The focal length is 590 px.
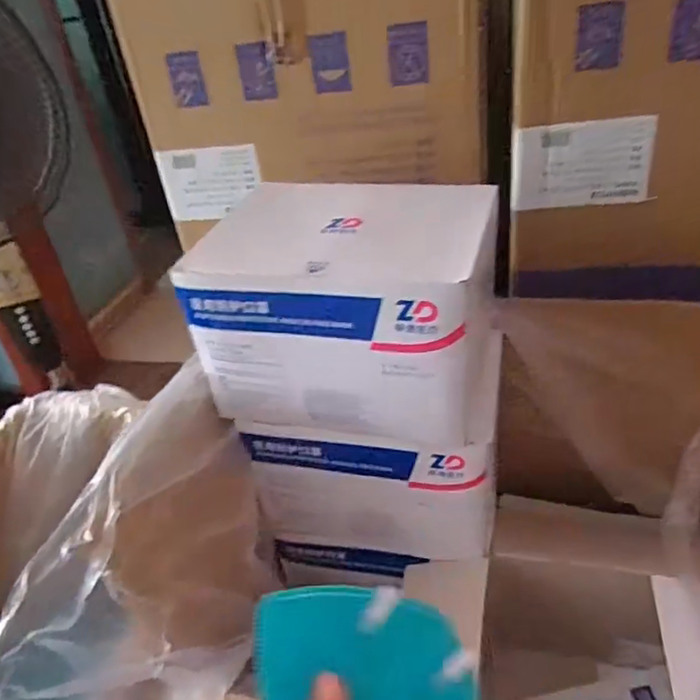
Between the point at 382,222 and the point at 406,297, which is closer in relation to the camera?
the point at 406,297

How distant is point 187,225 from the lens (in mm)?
778

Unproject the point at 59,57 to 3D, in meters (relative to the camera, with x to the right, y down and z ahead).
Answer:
(-0.995, -1.001, 2.030)

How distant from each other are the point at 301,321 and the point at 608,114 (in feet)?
1.277

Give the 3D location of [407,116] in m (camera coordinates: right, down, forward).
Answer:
(0.063, -0.256, 0.649)

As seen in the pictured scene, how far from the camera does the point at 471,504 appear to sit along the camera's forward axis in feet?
2.140

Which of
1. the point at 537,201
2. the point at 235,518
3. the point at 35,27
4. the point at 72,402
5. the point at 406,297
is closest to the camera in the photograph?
the point at 406,297

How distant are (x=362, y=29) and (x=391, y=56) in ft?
0.128

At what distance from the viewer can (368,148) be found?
677 millimetres

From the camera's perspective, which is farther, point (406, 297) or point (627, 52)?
point (627, 52)

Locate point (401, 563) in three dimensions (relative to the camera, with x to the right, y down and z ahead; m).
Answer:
(0.061, 0.254, 0.703)

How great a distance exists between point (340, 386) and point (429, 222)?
0.544 feet

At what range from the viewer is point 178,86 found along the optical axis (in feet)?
2.237

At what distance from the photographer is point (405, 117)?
2.131 ft

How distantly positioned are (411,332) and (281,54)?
36.8cm

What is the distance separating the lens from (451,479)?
58.3 cm

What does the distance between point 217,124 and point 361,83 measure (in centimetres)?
18.1

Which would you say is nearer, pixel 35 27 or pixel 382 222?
pixel 382 222

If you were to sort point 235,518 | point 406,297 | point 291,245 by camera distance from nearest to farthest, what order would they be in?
point 406,297 → point 291,245 → point 235,518

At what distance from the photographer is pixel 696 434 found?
679mm

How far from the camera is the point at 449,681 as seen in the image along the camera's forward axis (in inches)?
12.17

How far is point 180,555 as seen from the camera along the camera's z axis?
0.544 m

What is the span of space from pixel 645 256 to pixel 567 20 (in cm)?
26.7
